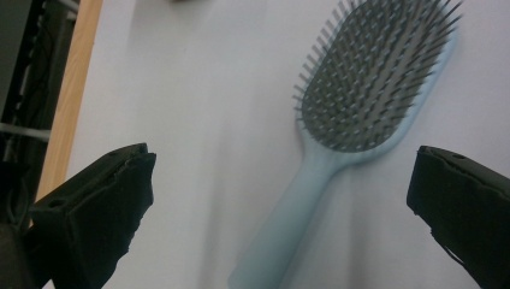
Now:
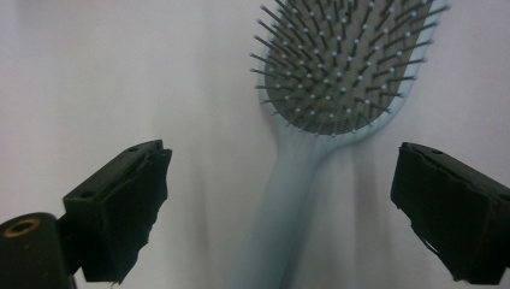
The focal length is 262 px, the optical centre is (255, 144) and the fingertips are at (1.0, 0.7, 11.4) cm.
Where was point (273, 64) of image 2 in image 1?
[309, 94]
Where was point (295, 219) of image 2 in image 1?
[304, 223]
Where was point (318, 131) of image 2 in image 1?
[334, 147]
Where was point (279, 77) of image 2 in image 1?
[312, 103]
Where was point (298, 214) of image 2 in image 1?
[308, 218]
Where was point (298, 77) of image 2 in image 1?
[325, 105]
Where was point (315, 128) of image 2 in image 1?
[333, 144]
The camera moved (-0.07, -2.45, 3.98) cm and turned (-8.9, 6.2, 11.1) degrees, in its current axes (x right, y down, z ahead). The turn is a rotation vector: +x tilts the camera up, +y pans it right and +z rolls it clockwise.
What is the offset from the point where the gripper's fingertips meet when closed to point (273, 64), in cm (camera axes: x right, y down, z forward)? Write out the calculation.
Match in image 1: (309, 94)
Lens distortion: small
Corrected for the turn = (309, 94) rotated by (8.9, -6.2, -11.1) degrees = (267, 44)
Disparity in y = 44 - 64 = -20 px
Pixels from centre = 44 - 144 = -100 px
Depth = (focal length × move down - pixels from centre × move ahead) / disparity = (262 × (-2.45) - (-100) × 3.98) / (-20) = (-641.9 - (-398)) / (-20) = -243.9 / (-20) = 12.2 cm
Right of the camera = (x - centre x) × depth / focal length = (273 - 255) × 12.2 / 262 = 0.8 cm
Down from the camera = (y - centre y) × depth / focal length = (64 - 144) × 12.2 / 262 = -3.7 cm
Offset = (right, down, depth) - fingertips = (0.8, -3.7, 12.2) - (1.0, 0.7, 11.4) = (-0.2, -4.4, 0.8) cm
Between the fingers? no
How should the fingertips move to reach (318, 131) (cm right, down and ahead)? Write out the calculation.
Match in image 1: (334, 147)
Lens distortion: small
Corrected for the turn = (334, 147) rotated by (8.9, -6.2, -11.1) degrees = (300, 94)
Disparity in y = 94 - 131 = -37 px
Pixels from centre = 94 - 144 = -50 px
Depth = (focal length × move down - pixels from centre × move ahead) / disparity = (262 × (-2.45) - (-50) × 3.98) / (-37) = (-641.9 - (-199)) / (-37) = -442.9 / (-37) = 12.0 cm
Right of the camera = (x - centre x) × depth / focal length = (318 - 255) × 12.0 / 262 = 2.9 cm
Down from the camera = (y - centre y) × depth / focal length = (131 - 144) × 12.0 / 262 = -0.6 cm
Offset = (right, down, depth) - fingertips = (2.9, -0.6, 12.0) - (1.0, 0.7, 11.4) = (1.9, -1.3, 0.6) cm
Between the fingers? maybe
